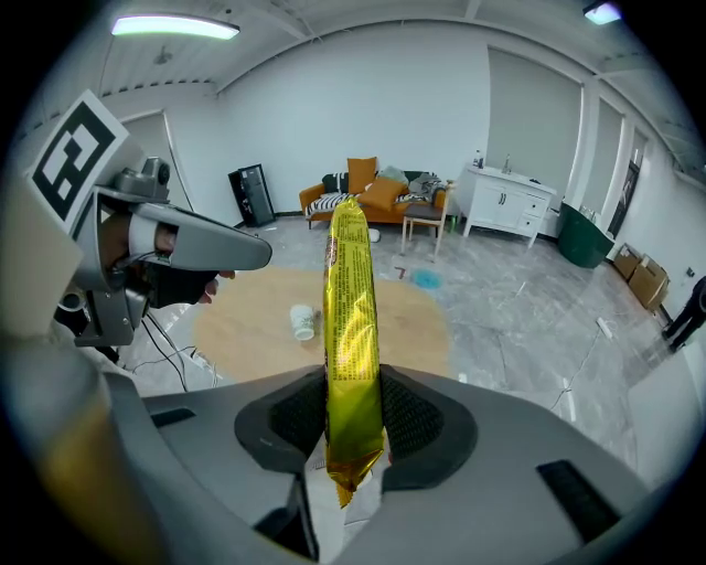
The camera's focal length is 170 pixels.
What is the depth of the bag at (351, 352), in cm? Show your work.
Real size ≈ 3.2 cm
Endpoints: (326, 352), (379, 352)
Size in pixels = 379 - 326 = 53 px
Depth = focal length × real size / size in pixels = 170 × 3.2 / 53 = 10.3 cm
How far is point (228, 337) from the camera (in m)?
0.47
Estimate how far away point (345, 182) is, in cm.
211.0
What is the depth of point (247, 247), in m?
0.12
